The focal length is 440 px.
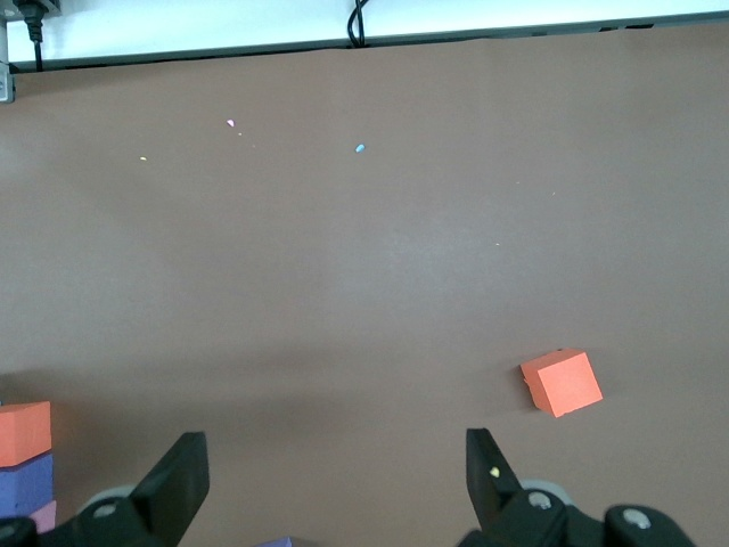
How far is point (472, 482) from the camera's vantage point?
14.2cm

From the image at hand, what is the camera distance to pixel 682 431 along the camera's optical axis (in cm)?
56.8

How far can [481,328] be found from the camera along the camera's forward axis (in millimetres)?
575

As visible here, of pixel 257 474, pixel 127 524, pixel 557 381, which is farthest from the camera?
pixel 257 474

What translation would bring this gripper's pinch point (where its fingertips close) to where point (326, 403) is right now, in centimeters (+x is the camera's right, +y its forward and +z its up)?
(-4.2, 40.6, -10.7)

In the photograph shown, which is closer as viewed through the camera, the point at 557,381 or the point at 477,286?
the point at 557,381

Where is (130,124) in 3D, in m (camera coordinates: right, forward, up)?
(-0.318, 0.587, 0.202)

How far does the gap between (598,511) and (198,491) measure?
0.598 metres

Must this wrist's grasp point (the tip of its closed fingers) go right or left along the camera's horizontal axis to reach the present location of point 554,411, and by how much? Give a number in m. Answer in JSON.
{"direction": "right", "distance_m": 0.228}

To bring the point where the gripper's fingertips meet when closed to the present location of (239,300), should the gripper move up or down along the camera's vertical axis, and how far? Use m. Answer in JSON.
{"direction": "up", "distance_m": 0.027}

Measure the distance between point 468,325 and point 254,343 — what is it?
0.918 feet

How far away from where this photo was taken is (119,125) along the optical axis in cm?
58.6

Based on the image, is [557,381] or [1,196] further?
[1,196]

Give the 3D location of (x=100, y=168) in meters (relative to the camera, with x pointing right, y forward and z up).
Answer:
(-0.356, 0.584, 0.143)

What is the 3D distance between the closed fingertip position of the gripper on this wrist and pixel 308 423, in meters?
0.430

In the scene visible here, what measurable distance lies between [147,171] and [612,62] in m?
0.644

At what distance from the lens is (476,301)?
0.577 metres

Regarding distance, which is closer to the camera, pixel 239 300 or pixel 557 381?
pixel 557 381

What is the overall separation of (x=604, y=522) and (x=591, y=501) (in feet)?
1.875

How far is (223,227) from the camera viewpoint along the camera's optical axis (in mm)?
580

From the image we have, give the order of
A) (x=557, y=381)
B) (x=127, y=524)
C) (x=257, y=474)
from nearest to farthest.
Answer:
(x=127, y=524) < (x=557, y=381) < (x=257, y=474)

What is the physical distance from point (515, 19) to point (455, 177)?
0.235m

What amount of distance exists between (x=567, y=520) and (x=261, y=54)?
2.137ft

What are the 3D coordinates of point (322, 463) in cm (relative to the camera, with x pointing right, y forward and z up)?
(-5.7, 56.6, -24.2)

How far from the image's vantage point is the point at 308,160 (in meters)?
0.585

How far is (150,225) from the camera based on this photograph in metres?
0.580

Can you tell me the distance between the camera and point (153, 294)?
57.6cm
